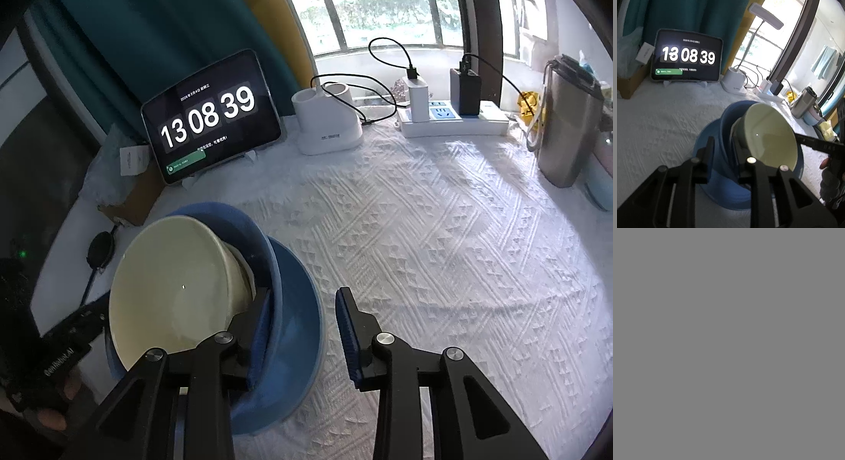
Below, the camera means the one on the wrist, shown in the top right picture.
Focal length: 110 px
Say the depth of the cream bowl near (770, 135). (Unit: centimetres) 17.3 cm.
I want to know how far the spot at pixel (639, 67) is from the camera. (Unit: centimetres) 18.1 cm.
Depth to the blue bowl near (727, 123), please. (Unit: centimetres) 15.0 cm.
